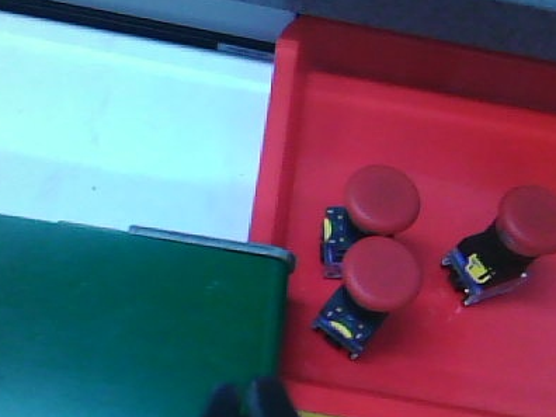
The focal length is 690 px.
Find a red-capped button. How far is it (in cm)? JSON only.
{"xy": [381, 194], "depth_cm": 33.5}
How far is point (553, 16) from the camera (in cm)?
38.4
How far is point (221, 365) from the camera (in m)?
0.300
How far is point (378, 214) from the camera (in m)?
0.330
